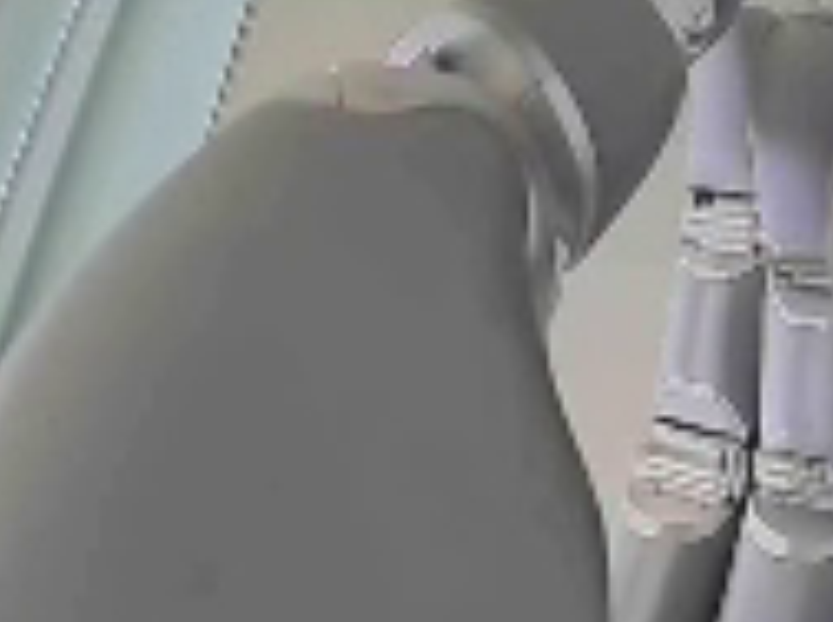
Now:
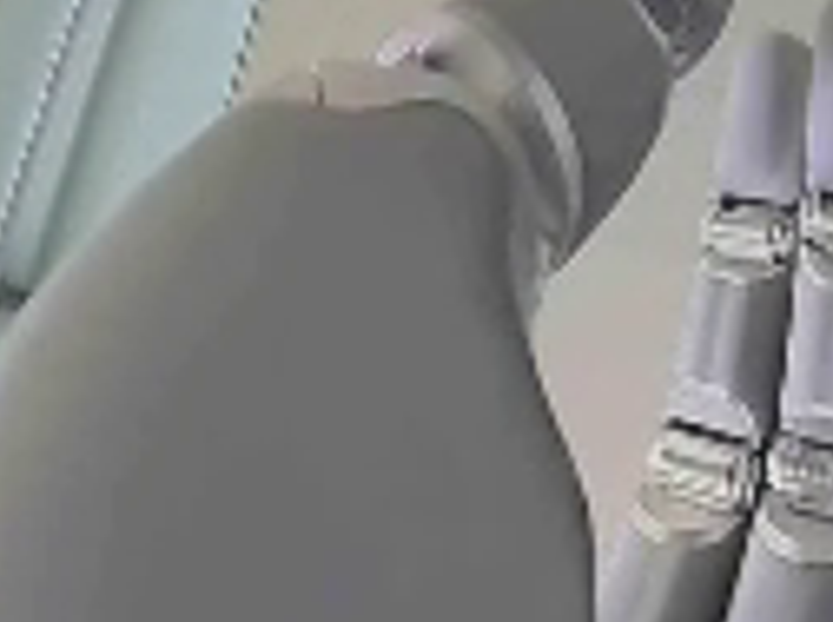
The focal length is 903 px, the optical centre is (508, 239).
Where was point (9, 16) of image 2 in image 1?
out of view
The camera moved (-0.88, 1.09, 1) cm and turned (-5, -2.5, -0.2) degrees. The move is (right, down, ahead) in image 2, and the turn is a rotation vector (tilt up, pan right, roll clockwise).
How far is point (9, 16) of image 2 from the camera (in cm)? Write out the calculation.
Match in image 1: out of view, so can't triangulate
Depth by eye ≈ 174.4 cm
